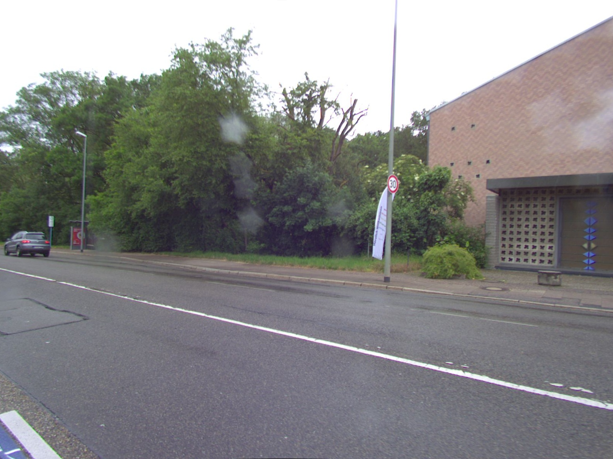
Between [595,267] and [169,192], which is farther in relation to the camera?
[169,192]

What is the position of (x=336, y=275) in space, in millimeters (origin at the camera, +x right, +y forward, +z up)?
(1189, 15298, -1767)

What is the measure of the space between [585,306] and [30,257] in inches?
1124

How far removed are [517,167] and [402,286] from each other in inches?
528

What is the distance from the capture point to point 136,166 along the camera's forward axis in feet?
89.5

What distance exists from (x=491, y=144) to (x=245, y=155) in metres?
13.9

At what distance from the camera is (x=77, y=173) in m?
39.1

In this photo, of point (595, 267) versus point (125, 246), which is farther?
point (125, 246)

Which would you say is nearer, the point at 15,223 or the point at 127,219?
the point at 127,219

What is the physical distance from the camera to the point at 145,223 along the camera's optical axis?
3050 cm

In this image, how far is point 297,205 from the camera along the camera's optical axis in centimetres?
2068

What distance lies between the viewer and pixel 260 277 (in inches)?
592

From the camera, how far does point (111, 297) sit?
895 centimetres

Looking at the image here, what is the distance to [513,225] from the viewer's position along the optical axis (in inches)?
715

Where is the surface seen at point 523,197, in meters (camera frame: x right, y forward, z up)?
(9.82, 17.97, 1.42)

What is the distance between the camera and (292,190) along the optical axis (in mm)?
20570

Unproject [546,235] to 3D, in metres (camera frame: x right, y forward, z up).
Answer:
(10.51, 17.43, -0.27)

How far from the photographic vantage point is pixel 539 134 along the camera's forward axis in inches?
818

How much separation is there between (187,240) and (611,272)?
79.0ft

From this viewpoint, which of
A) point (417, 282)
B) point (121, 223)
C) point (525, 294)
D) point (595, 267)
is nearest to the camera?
point (525, 294)

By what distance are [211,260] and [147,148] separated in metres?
12.9

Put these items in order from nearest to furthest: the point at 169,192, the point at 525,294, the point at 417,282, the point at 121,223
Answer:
the point at 525,294 → the point at 417,282 → the point at 169,192 → the point at 121,223

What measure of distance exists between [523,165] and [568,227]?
5.20 m
